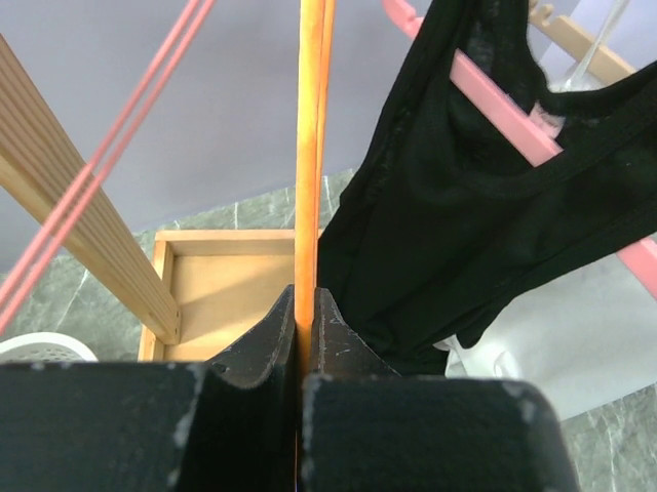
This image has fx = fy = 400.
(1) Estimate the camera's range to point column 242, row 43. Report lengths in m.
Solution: 0.406 metres
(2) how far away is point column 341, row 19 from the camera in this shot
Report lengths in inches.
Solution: 16.9 inches
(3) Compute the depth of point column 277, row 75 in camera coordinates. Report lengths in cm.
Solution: 45.7 centimetres
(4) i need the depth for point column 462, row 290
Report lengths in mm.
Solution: 298 millimetres
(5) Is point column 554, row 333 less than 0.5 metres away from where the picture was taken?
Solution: yes
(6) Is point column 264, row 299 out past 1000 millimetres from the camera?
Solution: no
